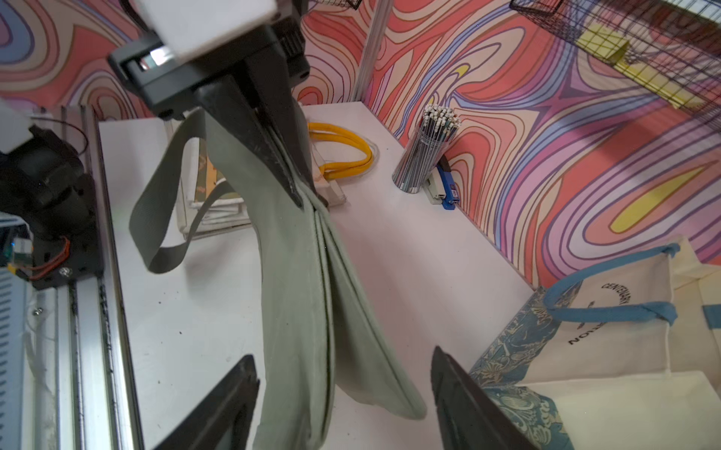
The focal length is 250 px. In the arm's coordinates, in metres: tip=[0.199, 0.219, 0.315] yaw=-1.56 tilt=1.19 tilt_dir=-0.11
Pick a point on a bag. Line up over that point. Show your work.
Bag: pixel (599, 366)
Where the gripper would land: (331, 385)
Offset right in the image ≈ 0.306 m
Offset up in the image ≈ 0.046 m
Image right, in the arm's axes = (cos(yaw), sin(yaw)) = (cos(-1.56), sin(-1.56)) = (0.011, -1.000)
Image up, in the arm's axes = (-sin(yaw), cos(yaw)) = (1.000, 0.011)
Move = offset right × image right + offset up × image up = 0.306 × (0.011, -1.000) + 0.046 × (1.000, 0.011) = (0.049, -0.305) m
Target = tip + move = (0.199, 0.219) + (0.049, -0.305) = (0.248, -0.086) m
Distance to move = √(0.049² + (-0.305)²) = 0.309 m
Lined up before the move (within 0.02 m)? 0.309 ≥ 0.02, so no
